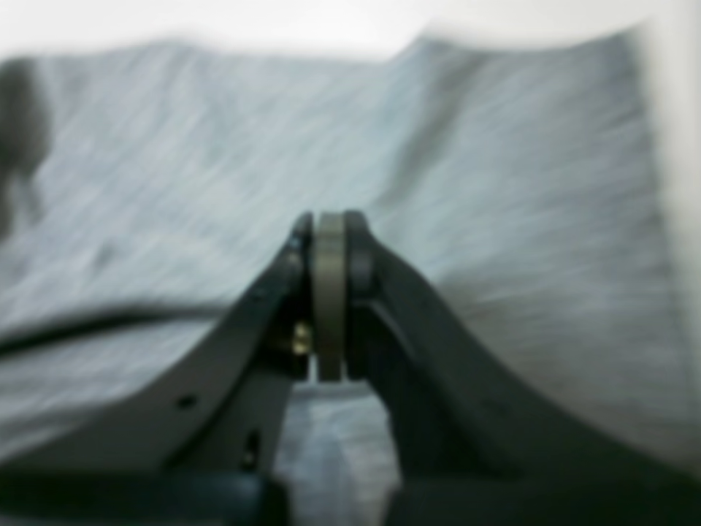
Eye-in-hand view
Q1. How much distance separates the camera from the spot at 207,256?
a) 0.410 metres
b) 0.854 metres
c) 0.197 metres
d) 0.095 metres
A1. c

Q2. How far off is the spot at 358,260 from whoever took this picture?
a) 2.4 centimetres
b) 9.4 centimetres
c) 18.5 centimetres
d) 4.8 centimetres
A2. b

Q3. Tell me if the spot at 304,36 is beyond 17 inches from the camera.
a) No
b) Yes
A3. a

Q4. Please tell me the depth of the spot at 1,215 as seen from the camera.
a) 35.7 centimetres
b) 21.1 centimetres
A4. b

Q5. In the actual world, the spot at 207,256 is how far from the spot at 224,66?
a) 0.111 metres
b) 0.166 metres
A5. a

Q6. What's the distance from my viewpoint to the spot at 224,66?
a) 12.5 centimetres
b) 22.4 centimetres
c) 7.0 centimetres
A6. b

